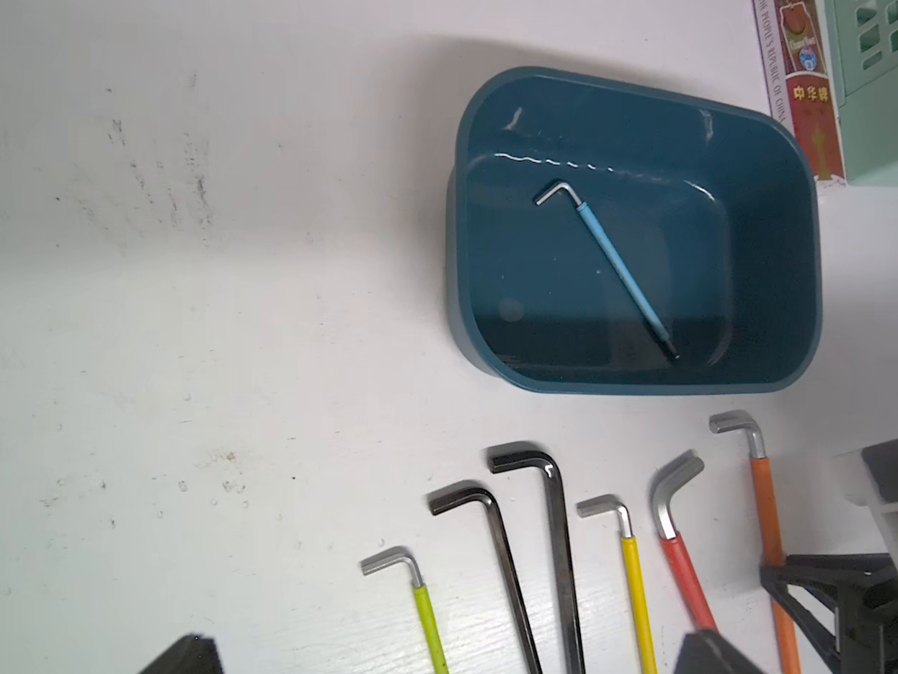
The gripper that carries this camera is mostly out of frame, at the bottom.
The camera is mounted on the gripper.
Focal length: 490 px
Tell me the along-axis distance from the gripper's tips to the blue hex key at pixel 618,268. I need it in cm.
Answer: 27 centimeters.
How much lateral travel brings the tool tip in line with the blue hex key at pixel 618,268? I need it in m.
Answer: Right: 0.12 meters.
